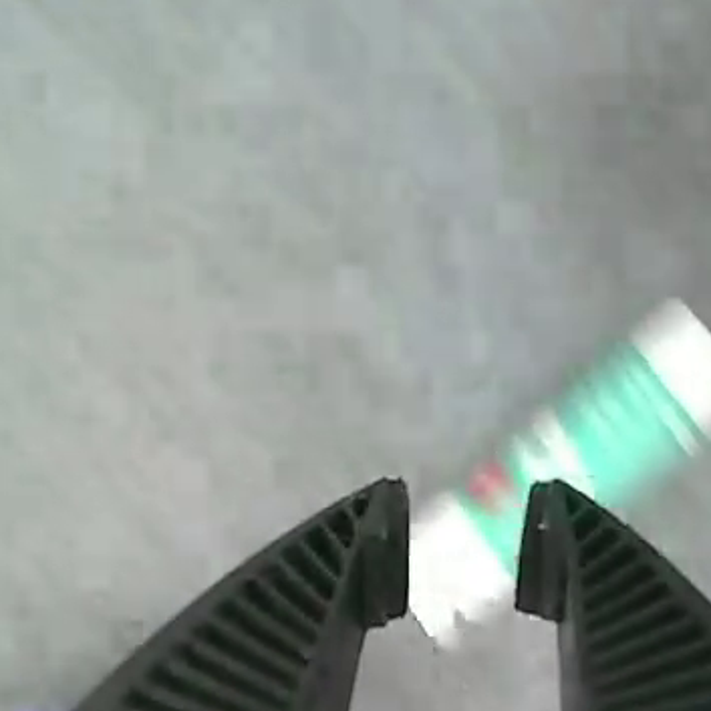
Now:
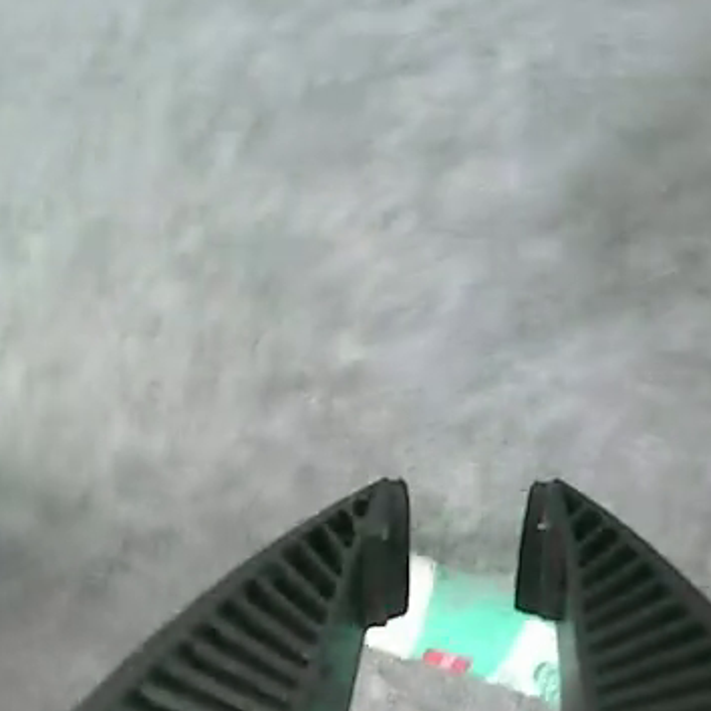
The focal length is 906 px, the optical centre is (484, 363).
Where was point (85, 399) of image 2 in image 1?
[182, 540]
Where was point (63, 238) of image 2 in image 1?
[129, 402]
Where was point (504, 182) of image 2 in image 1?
[495, 239]
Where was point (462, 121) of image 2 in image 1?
[442, 196]
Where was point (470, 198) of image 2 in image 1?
[468, 263]
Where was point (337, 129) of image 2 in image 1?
[334, 237]
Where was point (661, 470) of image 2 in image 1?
out of view
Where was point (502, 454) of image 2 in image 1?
hidden
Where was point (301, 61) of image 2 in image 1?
[288, 187]
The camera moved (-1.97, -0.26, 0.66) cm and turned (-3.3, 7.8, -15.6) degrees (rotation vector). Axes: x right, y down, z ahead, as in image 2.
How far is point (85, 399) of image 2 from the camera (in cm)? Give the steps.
In image 1: (182, 540)
Lens distortion: small
Without the rotation = (182, 540) rotated by (3.3, -7.8, 15.6) degrees = (9, 387)
Parallax in x = 9 - 85 = -76 px
Pixels from centre = 9 - 484 = -475 px
Depth = (focal length * move right - pixels from centre * move ahead) / parallax = (906 * (-1.97) - (-475) * 0.66) / (-76) = (-1784.82 - (-313.5)) / (-76) = -1471.32 / (-76) = 19.4 cm
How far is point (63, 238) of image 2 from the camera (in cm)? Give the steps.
In image 1: (129, 402)
Lens distortion: small
Without the rotation = (129, 402) rotated by (3.3, -7.8, 15.6) degrees = (-12, 230)
Parallax in x = -12 - 63 = -75 px
Pixels from centre = -12 - 484 = -496 px
Depth = (focal length * move right - pixels from centre * move ahead) / parallax = (906 * (-1.97) - (-496) * 0.66) / (-75) = (-1784.82 - (-327.36)) / (-75) = -1457.46 / (-75) = 19.4 cm
